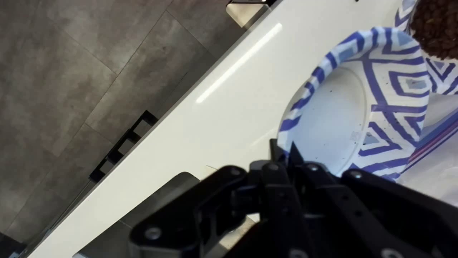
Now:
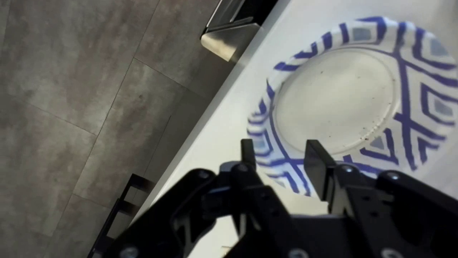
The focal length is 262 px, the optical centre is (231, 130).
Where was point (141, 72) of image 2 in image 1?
[169, 26]
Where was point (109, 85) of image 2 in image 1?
[138, 30]
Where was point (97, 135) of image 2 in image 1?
[118, 75]
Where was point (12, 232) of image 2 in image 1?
[25, 144]
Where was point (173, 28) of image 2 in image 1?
out of view
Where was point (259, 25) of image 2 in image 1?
[268, 6]
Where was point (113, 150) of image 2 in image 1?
[129, 92]
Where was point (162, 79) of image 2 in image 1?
[187, 37]
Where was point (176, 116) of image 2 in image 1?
[192, 74]
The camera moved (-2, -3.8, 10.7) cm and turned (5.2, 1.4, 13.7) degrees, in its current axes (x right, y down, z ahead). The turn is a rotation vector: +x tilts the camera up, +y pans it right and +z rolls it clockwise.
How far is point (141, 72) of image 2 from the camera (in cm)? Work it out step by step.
In image 1: (169, 26)
Lens distortion: small
Corrected for the turn = (169, 26) rotated by (-5.2, -1.4, -13.7) degrees = (144, 70)
Disparity in x = 144 - 141 = 3 px, too small to triangulate
Depth: about 108.9 cm
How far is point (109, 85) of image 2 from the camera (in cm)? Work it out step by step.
In image 1: (138, 30)
Lens distortion: small
Corrected for the turn = (138, 30) rotated by (-5.2, -1.4, -13.7) degrees = (115, 80)
Disparity in x = 115 - 109 = 6 px, too small to triangulate
Depth: about 112.0 cm
